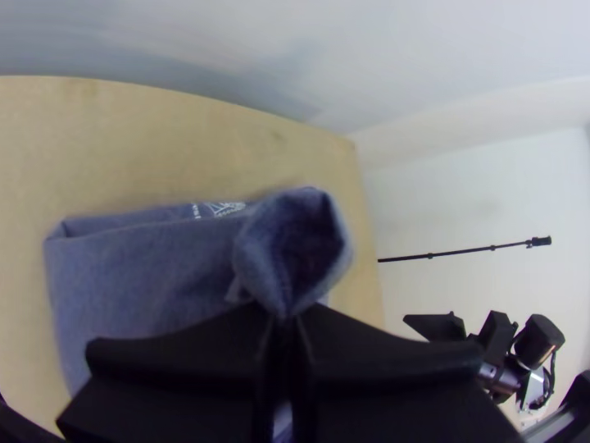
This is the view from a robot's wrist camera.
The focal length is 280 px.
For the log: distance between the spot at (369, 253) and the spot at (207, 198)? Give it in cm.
44.9
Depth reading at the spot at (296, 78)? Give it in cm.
54.7
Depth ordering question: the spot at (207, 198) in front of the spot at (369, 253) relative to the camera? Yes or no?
yes
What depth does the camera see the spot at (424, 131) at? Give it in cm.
108.7
